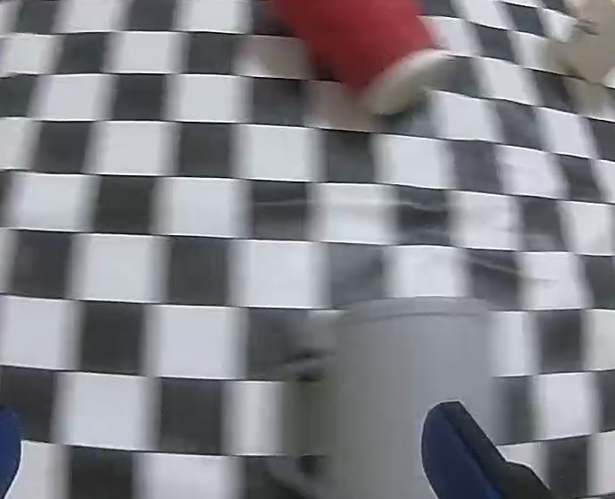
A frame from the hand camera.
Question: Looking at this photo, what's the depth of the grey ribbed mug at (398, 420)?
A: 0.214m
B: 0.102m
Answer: A

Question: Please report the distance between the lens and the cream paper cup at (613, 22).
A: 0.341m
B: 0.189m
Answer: A

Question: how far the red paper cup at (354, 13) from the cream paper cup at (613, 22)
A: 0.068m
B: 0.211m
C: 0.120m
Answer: B

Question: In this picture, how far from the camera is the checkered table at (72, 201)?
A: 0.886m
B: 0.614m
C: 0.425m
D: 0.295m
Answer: D

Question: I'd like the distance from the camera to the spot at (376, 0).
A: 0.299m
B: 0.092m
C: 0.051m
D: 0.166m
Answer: A

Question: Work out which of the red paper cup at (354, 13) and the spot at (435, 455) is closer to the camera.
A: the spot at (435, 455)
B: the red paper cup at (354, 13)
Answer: A

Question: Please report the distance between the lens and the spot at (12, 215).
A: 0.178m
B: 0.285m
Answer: B

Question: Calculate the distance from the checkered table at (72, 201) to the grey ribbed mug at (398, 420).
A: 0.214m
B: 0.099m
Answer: A

